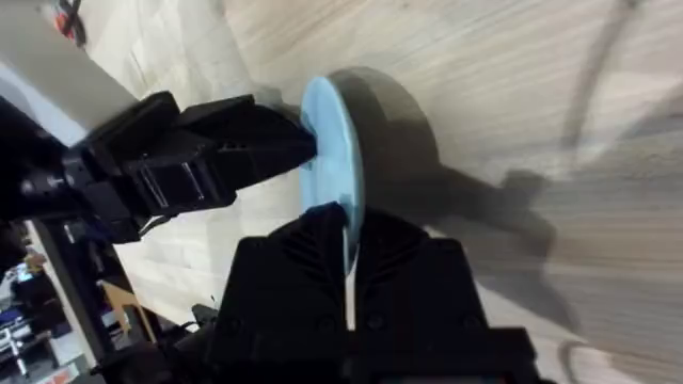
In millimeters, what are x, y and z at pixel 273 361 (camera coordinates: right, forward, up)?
(-19, 101, -45)

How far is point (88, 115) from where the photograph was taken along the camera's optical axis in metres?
0.228

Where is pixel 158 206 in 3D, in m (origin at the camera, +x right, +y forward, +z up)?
(-0.109, 0.228, -0.012)

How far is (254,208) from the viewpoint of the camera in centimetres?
35.7

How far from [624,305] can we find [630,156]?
0.064m

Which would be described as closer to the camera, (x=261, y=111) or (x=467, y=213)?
(x=467, y=213)

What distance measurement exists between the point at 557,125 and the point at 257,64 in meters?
0.201

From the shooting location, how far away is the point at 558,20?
5.55 inches

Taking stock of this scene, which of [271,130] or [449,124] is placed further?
[271,130]

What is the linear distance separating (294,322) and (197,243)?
16.48 inches

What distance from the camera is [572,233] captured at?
0.537ft

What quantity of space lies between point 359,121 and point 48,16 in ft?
2.129

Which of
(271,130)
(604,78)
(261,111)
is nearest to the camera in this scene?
(604,78)

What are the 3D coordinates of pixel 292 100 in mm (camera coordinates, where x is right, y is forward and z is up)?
(-36, 263, 58)

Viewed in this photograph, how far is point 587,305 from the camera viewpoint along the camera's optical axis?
0.557ft

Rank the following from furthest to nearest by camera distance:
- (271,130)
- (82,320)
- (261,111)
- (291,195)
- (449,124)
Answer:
1. (82,320)
2. (291,195)
3. (261,111)
4. (271,130)
5. (449,124)

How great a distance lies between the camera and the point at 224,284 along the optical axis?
480 mm

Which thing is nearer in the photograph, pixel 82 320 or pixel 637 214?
pixel 637 214

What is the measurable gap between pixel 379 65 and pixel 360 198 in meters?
0.075

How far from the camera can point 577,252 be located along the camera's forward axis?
0.165m

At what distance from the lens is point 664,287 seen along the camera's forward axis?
0.147 metres

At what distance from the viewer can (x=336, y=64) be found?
224 millimetres

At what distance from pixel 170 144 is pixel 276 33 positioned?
97mm
